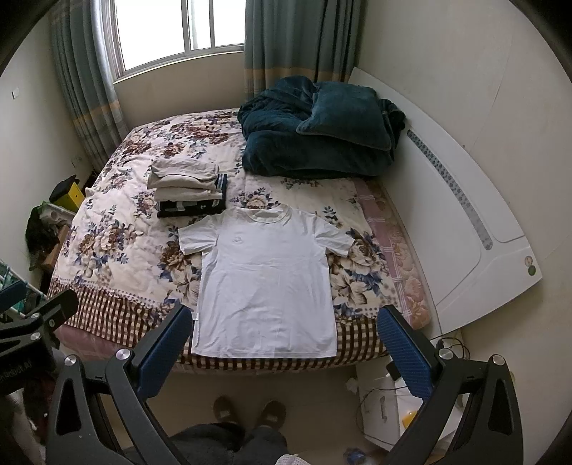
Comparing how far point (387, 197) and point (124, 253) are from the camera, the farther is point (387, 197).
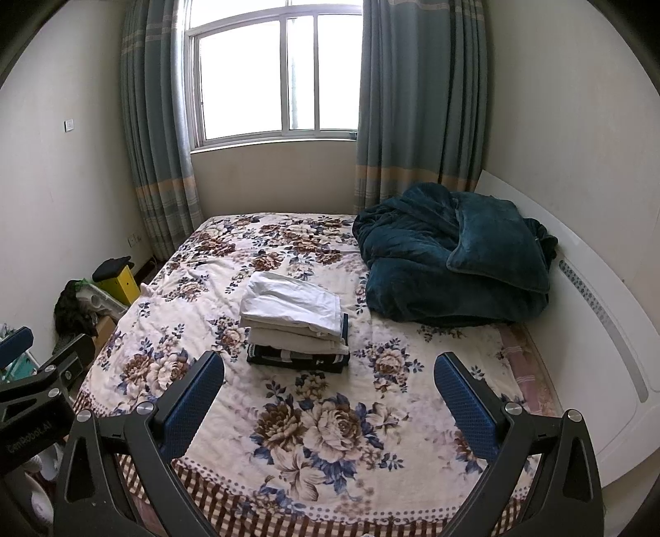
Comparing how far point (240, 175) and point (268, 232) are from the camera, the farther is point (240, 175).
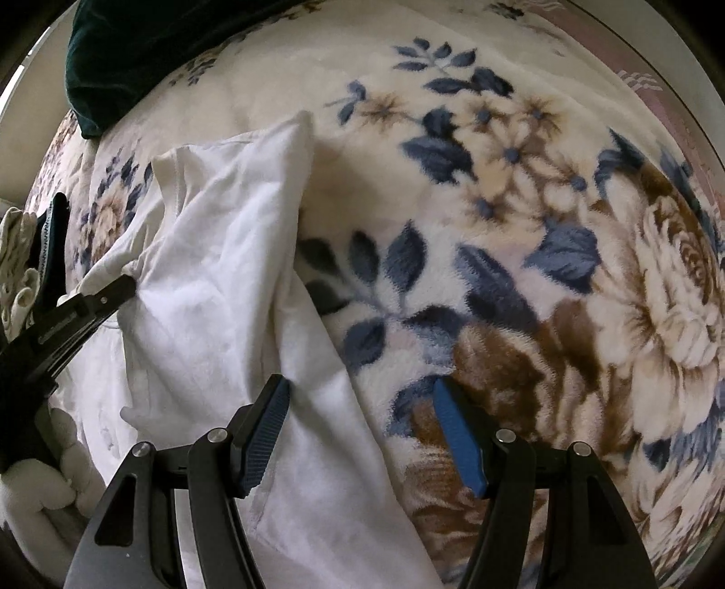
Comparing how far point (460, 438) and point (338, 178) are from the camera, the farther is point (338, 178).
